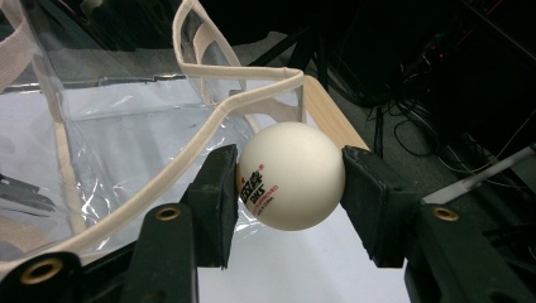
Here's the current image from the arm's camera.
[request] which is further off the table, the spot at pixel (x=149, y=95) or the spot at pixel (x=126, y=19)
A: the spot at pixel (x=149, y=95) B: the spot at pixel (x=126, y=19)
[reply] B
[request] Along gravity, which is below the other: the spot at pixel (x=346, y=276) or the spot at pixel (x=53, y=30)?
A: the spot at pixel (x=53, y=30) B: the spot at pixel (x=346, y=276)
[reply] B
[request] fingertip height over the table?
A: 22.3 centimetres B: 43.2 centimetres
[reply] A
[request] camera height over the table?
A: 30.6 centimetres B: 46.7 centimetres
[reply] A
